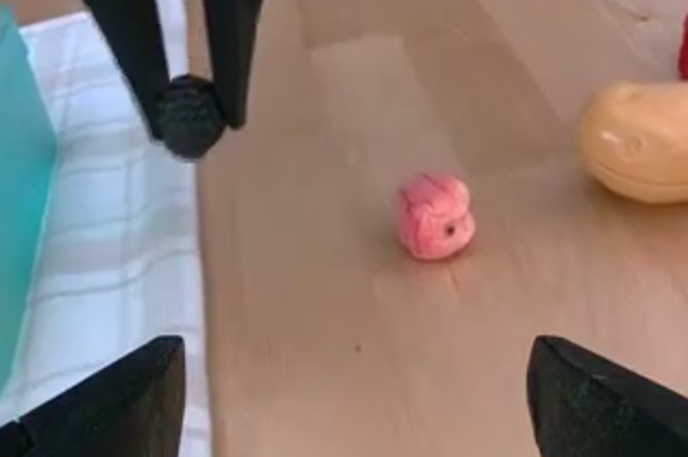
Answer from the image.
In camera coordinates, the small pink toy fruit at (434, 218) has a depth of 0.241 metres.
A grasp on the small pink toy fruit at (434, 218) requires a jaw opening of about 0.025 metres.
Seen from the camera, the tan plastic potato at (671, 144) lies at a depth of 0.226 metres.
